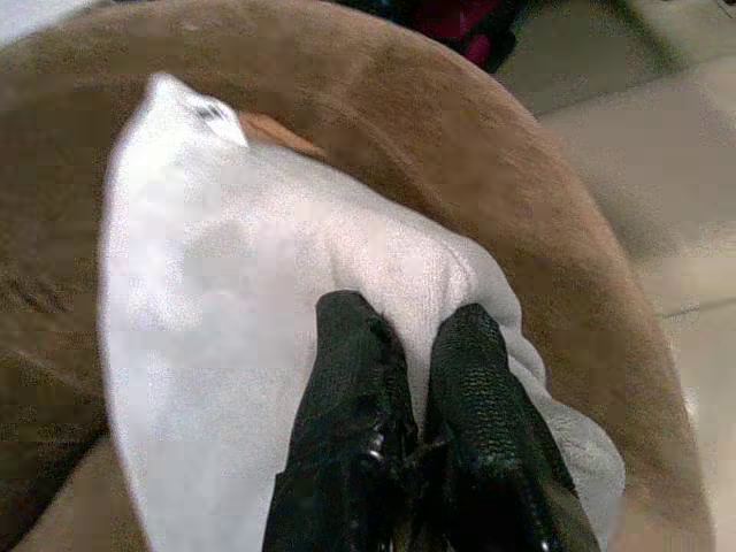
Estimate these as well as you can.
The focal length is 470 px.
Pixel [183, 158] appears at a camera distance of 19.4 centimeters.
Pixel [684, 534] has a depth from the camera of 21.0 centimeters.
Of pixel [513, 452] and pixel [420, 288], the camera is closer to pixel [513, 452].
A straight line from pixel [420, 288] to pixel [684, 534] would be 21.8 centimeters long.
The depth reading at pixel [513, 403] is 6.4 centimeters.
